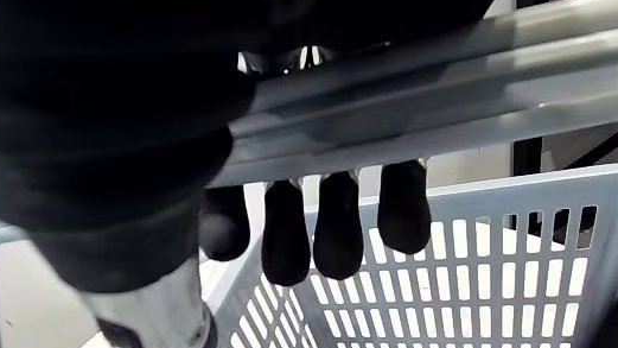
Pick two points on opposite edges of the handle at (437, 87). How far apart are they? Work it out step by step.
Real span ≈ 2.6 cm
Edges: (429, 44), (450, 151)
Apparent span = √((450 - 429)² + (151 - 44)²) = 109 px
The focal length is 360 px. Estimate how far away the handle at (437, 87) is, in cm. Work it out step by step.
Depth = focal length · real span / apparent span = 360 · 2.6 / 109 = 8.6 cm
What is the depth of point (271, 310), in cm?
27.6
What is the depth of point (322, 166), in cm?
9.1
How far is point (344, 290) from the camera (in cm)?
30.9
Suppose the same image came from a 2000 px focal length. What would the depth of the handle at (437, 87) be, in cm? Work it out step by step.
Depth = focal length · real span / apparent span = 2000 · 2.6 / 109 = 47.7 cm
